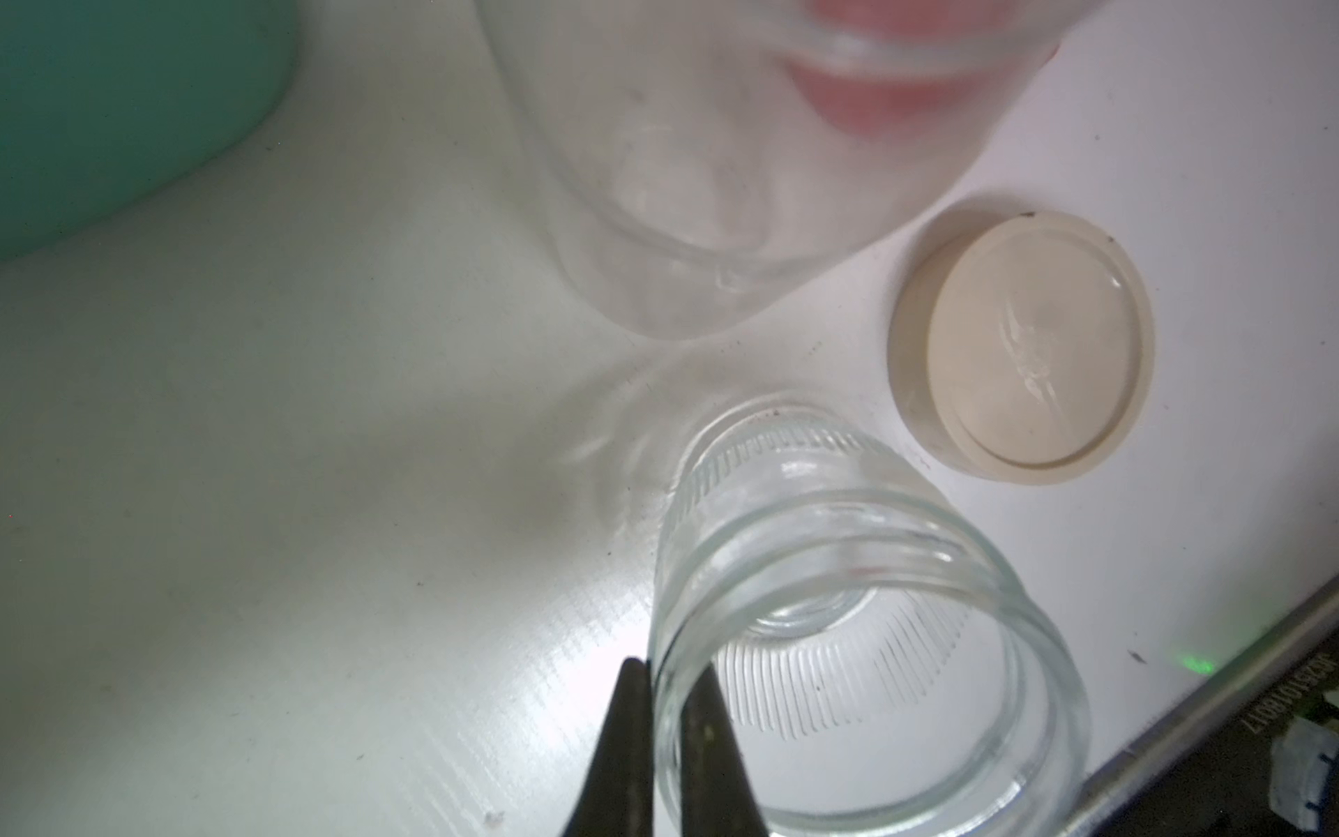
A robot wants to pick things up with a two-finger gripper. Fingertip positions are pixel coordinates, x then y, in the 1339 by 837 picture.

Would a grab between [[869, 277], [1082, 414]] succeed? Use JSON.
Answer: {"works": false, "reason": "finger_hits_object"}

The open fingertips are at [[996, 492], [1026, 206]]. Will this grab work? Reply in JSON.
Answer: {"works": true}

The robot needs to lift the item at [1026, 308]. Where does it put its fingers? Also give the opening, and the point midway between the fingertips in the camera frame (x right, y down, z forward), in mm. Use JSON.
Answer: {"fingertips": [[1008, 205], [1013, 491]], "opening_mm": 90, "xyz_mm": [116, -21, 157]}

